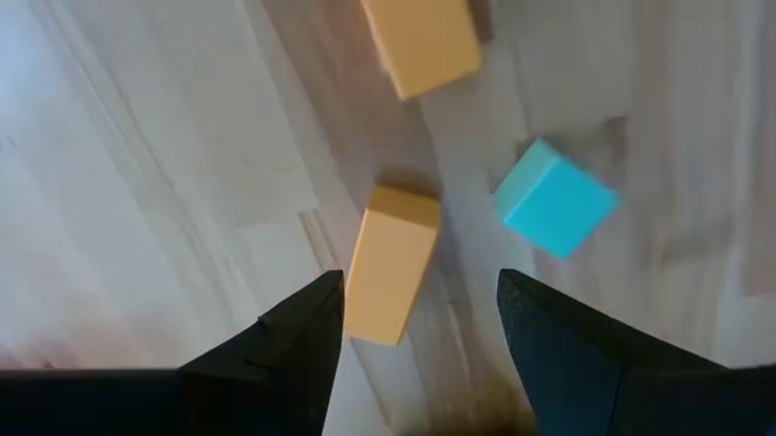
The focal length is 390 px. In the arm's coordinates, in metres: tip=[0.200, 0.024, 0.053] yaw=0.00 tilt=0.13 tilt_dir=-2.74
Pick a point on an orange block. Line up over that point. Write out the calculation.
Orange block: pixel (400, 224)
Spot straight below the gripper: (431, 232)
Error right in the image ≈ -0.011 m
Error up in the image ≈ 0.002 m
Image right, in the arm's axes = (cos(yaw), sin(yaw)) = (cos(0.00), sin(0.00)) = (1.000, 0.000)
Image up, in the arm's axes = (-sin(yaw), cos(yaw)) = (0.000, 1.000)
Move = error right * image right + error up * image up = -0.011 * (1.000, 0.000) + 0.002 * (0.000, 1.000) = (-0.011, 0.002) m
Goal = tip + move = (0.200, 0.024) + (-0.011, 0.002) = (0.189, 0.026) m
Length of the move = sqrt((-0.011)^2 + 0.002^2) = 0.011 m
Lined up already (within 0.02 m)? 0.011 < 0.02, so yes
